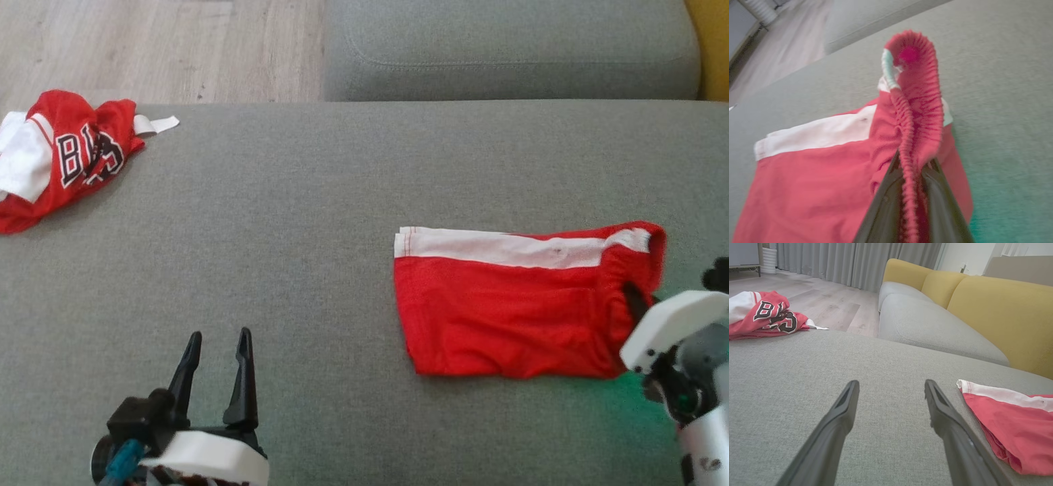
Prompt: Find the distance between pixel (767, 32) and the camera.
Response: 259.5 cm.

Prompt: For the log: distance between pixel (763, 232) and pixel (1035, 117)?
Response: 28.4 cm.

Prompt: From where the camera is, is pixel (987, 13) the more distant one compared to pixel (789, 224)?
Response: Yes.

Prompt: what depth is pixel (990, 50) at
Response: 17.7 cm.

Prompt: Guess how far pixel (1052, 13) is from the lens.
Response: 17.2 cm.

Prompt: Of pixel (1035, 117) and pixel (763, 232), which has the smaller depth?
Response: Pixel (1035, 117).

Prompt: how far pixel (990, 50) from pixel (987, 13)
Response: 7.9 cm.

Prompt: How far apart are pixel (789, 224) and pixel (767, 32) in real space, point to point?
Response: 323.3 cm.

